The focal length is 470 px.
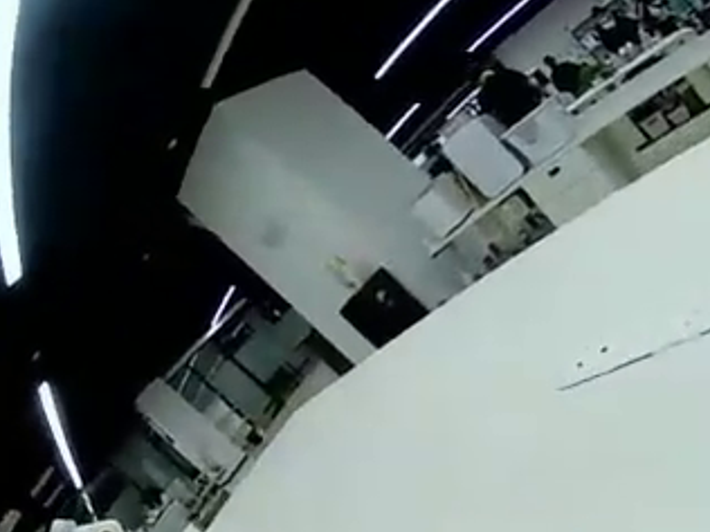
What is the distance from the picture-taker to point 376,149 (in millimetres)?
3423

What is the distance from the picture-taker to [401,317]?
9.226 feet

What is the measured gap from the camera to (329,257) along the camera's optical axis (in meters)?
3.097

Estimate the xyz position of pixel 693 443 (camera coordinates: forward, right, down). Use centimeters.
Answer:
(25.9, 24.3, 11.0)

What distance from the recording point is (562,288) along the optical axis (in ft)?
2.285

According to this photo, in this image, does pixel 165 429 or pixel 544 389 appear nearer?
pixel 544 389

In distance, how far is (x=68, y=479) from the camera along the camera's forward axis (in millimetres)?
4749

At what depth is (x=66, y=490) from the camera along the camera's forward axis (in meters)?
4.735

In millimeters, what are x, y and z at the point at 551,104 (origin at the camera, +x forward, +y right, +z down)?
(2182, 943, -881)

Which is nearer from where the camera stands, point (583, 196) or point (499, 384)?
point (499, 384)

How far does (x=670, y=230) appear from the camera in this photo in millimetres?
554

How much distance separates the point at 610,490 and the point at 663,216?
479mm

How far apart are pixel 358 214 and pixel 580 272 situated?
92.66 inches

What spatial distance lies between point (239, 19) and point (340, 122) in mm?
1093

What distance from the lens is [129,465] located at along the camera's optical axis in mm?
5091

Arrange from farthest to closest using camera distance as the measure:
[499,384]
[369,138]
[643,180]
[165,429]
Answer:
[165,429]
[369,138]
[643,180]
[499,384]

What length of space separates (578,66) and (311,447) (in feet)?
16.840

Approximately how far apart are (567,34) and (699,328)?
582.0 cm

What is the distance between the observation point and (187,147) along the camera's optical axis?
11.476ft

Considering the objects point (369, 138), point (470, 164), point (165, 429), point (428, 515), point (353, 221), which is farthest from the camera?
point (165, 429)

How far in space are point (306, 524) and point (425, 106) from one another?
5698 mm

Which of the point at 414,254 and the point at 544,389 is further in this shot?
the point at 414,254

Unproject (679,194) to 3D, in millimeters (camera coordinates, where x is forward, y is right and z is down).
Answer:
(617, 491, -150)
